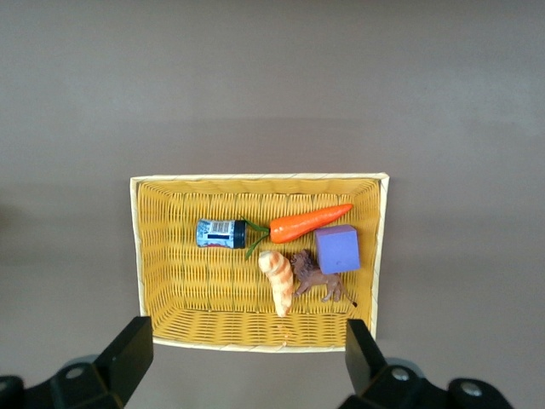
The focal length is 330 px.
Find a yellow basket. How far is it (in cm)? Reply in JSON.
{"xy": [207, 297], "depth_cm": 57.5}
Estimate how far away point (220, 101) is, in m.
0.525
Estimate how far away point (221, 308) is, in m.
0.576
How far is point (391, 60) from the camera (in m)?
0.505
